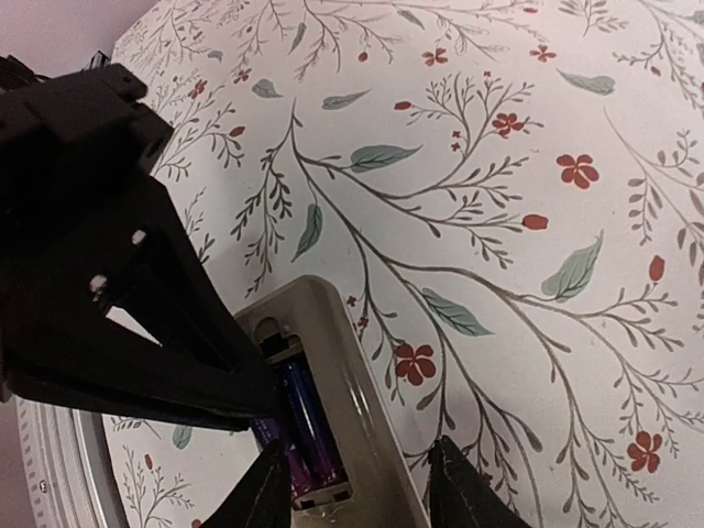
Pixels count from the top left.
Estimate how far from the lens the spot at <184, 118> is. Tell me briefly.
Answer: Measured from the camera, the spot at <184, 118> is 23.8 cm away.
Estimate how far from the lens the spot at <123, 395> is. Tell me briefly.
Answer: Measured from the camera, the spot at <123, 395> is 8.6 cm away.
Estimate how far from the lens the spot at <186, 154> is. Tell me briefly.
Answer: Measured from the camera, the spot at <186, 154> is 22.0 cm away.
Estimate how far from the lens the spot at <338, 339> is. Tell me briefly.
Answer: Measured from the camera, the spot at <338, 339> is 12.1 cm away.
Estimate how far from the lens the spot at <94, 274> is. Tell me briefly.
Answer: Measured from the camera, the spot at <94, 274> is 7.4 cm away.
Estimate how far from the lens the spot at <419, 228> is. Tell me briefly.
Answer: Measured from the camera, the spot at <419, 228> is 14.2 cm away.
